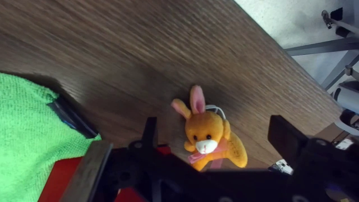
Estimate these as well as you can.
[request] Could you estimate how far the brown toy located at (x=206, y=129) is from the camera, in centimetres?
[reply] approximately 17.8 cm
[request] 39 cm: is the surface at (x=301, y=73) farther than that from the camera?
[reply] no
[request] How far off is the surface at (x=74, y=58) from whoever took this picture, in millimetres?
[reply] approximately 154 mm
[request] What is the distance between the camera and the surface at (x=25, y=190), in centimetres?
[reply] approximately 23.2 cm
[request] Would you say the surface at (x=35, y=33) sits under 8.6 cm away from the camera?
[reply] no
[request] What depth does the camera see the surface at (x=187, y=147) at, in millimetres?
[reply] approximately 198 mm
